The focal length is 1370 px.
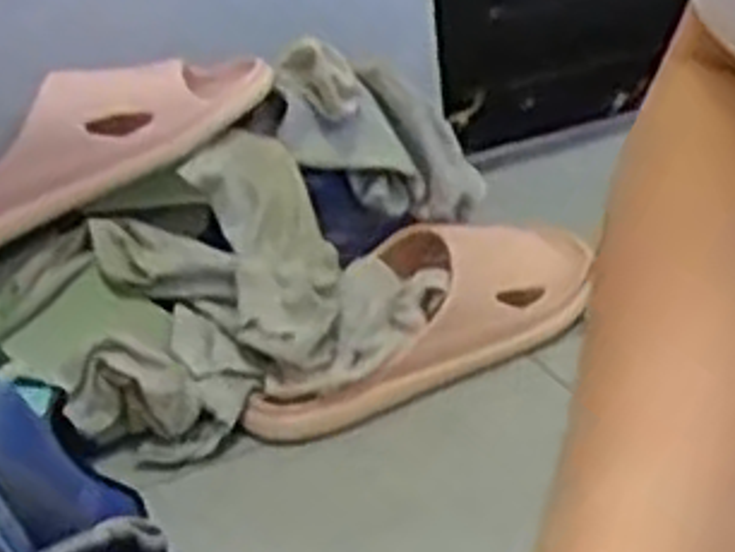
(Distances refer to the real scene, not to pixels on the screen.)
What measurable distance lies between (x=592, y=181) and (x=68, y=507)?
1.855 ft

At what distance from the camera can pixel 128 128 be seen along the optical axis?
2.747ft

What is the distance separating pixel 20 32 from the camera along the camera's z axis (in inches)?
37.27

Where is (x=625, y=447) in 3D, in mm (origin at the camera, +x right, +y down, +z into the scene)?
(57, 38, 298)

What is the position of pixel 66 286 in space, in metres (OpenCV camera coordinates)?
(-0.178, 0.008, 0.843)

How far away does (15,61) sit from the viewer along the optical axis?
957 mm

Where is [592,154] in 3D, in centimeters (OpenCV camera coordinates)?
(18.0, -9.7, 109.9)

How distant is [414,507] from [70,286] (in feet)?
0.83

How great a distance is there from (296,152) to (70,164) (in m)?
0.13

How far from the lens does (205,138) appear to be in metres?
0.85

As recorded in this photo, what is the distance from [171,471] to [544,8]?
0.61 m

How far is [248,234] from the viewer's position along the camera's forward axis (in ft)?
2.71

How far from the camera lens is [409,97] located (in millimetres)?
905

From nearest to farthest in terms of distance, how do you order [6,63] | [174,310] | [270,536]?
[270,536]
[174,310]
[6,63]

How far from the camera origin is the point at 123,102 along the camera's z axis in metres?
0.84

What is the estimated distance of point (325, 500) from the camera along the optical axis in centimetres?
76.1

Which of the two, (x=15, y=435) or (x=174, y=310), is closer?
(x=15, y=435)

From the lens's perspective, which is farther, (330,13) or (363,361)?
(330,13)

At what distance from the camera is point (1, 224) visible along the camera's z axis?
0.86m

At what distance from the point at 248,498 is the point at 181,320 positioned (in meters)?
0.12

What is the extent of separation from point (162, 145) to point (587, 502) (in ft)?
1.93

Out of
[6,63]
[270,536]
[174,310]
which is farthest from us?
[6,63]

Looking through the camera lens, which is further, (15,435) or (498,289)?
(498,289)
